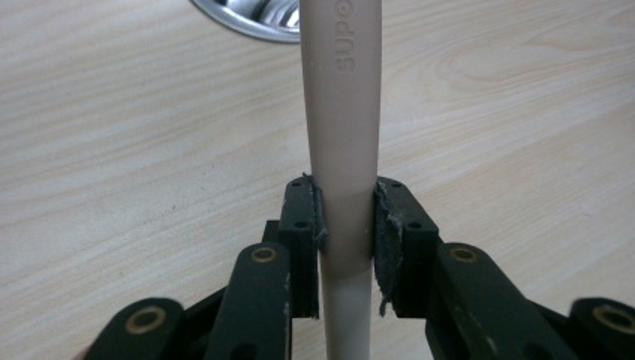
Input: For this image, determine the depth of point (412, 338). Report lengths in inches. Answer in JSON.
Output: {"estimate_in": 7.0}
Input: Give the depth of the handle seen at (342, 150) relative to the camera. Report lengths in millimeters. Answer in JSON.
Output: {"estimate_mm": 87}
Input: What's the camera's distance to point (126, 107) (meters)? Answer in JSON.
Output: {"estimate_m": 0.182}
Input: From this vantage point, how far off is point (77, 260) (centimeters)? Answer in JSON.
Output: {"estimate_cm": 15.7}
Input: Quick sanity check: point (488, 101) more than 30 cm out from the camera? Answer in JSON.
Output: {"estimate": false}
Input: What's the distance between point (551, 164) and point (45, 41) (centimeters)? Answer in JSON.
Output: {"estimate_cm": 33.2}
